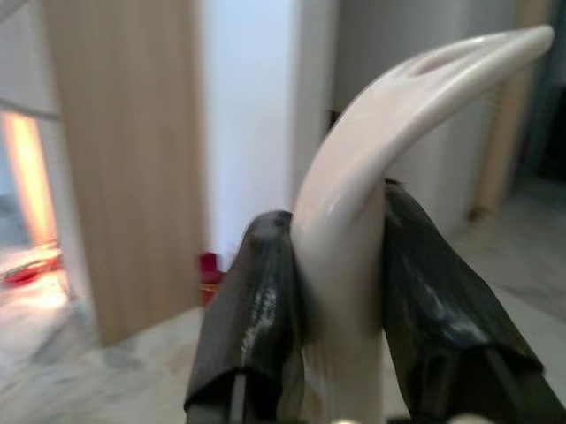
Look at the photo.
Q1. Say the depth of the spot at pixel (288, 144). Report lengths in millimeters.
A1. Around 954 mm

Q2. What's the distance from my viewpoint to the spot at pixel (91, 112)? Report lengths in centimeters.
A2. Around 97.9 cm

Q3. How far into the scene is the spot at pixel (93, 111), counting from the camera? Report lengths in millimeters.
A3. Around 980 mm

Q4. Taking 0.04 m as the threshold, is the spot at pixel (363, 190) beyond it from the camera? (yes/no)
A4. Yes

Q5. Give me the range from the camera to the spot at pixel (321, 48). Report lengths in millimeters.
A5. Around 917 mm

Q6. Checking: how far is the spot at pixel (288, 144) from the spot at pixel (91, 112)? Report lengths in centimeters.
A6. Around 55.1 cm

